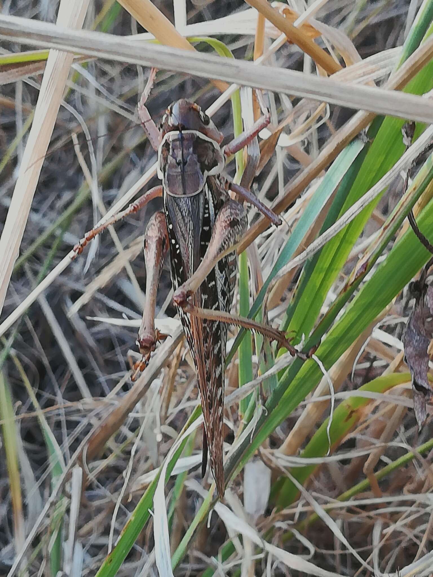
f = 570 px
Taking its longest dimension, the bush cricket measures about 6.2 cm.
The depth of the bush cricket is 8.2 cm.
